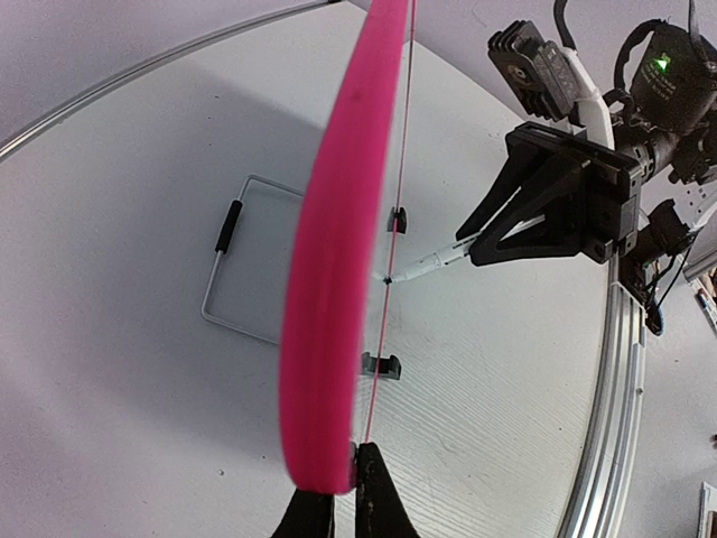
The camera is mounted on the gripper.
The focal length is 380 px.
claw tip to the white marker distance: 138 millimeters
